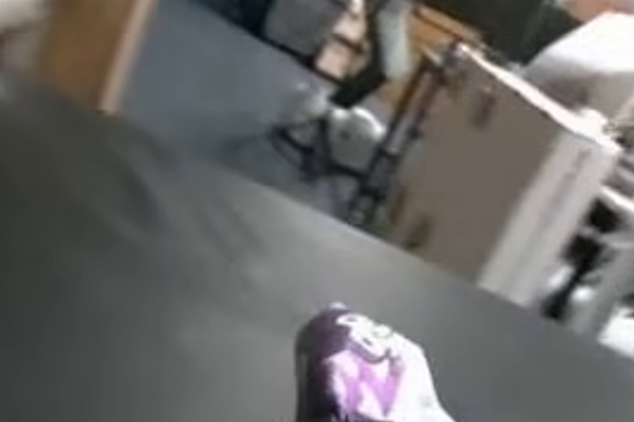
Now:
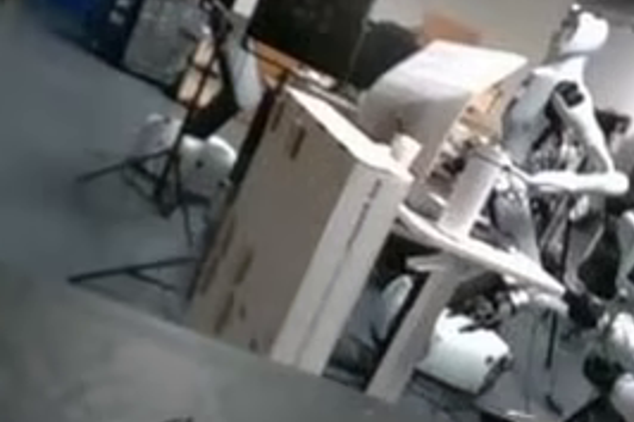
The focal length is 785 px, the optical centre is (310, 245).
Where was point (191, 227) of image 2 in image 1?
[340, 197]
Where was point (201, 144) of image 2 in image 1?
[347, 114]
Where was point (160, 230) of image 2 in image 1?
[310, 197]
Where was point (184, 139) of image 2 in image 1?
[333, 108]
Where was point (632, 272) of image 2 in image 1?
out of view
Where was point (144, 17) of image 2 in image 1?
out of view
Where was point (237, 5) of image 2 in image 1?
out of view
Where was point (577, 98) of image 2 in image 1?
out of view
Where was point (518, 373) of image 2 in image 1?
out of view
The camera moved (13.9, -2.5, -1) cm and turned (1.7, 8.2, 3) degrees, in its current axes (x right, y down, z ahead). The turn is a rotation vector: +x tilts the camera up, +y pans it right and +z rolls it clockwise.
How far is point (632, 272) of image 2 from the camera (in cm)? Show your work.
Same point in image 1: out of view, so can't triangulate
Depth: about 210.2 cm
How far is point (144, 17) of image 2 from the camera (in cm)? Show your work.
Same point in image 1: out of view, so can't triangulate
Depth: about 637.2 cm
